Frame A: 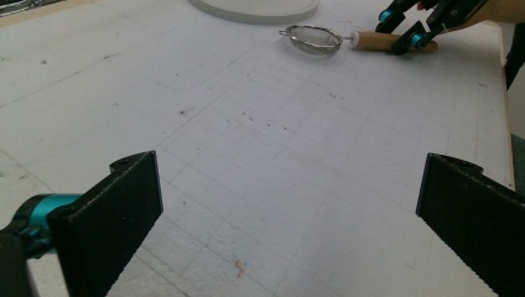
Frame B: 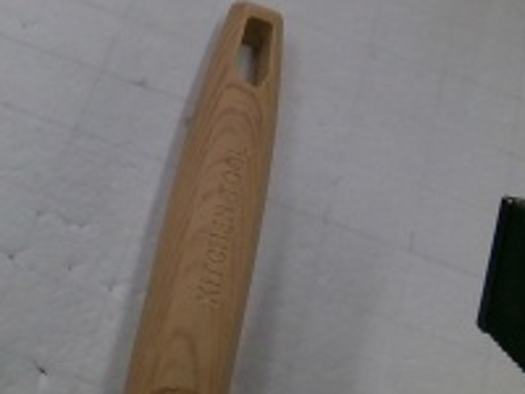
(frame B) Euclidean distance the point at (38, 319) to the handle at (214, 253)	45 millimeters
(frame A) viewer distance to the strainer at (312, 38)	351 millimeters
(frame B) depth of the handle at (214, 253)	127 millimeters
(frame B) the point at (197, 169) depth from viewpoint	135 millimeters
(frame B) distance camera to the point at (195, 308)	121 millimeters
